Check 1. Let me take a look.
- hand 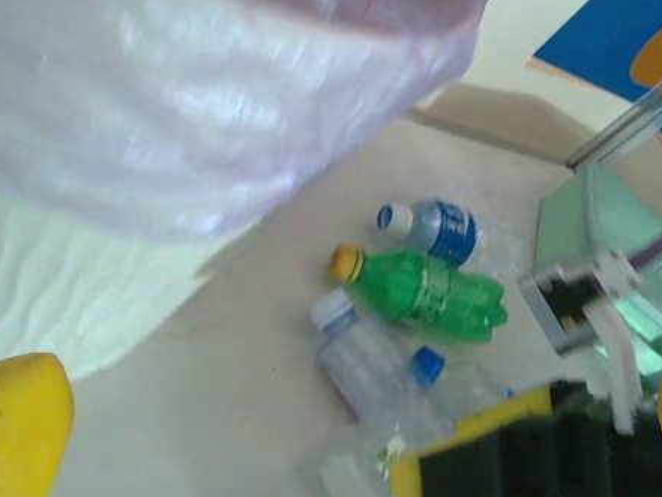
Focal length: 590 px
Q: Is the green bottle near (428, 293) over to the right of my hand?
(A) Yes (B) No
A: A
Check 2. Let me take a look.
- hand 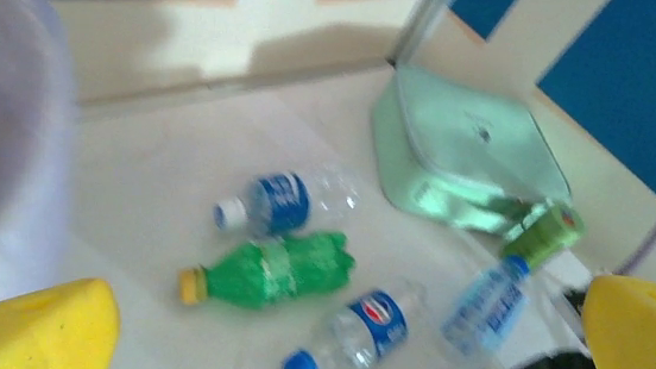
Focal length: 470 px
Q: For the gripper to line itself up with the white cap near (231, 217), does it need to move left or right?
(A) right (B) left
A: B
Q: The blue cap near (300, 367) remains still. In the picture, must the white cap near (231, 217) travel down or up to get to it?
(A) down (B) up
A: A
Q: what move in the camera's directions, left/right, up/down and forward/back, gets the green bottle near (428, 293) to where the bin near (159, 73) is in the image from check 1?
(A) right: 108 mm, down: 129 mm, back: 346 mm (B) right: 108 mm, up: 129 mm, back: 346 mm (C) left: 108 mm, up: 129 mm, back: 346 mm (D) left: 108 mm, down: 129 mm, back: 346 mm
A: C
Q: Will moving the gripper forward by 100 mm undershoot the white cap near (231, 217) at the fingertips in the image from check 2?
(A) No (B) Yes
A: B
